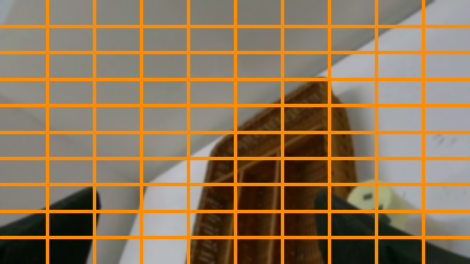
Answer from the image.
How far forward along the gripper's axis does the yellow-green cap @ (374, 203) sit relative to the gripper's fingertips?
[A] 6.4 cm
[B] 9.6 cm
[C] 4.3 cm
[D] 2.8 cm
B
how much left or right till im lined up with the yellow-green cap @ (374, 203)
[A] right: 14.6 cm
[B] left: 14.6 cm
A
